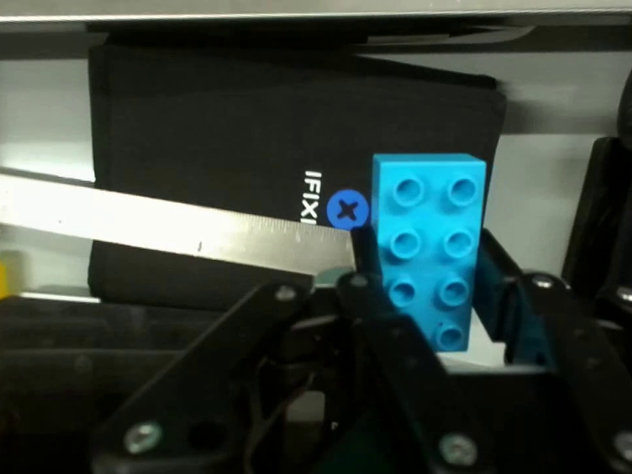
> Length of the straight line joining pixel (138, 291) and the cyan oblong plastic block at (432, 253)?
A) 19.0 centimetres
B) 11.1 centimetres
A) 19.0 centimetres
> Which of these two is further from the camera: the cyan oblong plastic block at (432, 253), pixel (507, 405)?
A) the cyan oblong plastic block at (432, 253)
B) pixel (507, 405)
A) the cyan oblong plastic block at (432, 253)
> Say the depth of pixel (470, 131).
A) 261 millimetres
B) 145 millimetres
A) 261 millimetres
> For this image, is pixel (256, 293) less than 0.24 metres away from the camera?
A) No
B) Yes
B) Yes
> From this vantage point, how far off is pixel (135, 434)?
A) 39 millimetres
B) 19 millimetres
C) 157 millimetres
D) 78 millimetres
D) 78 millimetres
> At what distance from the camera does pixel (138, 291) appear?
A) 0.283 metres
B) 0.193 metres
A) 0.283 metres
